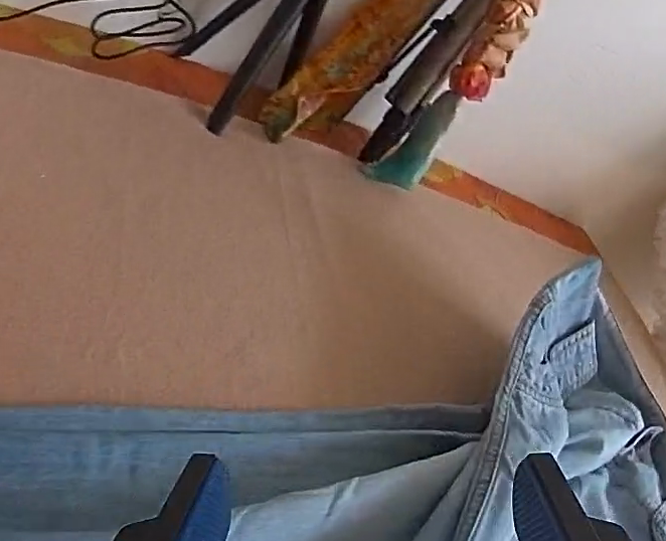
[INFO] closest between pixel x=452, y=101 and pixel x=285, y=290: pixel x=285, y=290
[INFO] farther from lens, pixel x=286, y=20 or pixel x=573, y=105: pixel x=573, y=105
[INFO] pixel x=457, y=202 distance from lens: 0.70 m
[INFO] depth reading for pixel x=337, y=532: 0.30 m
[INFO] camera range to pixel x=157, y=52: 0.54 m
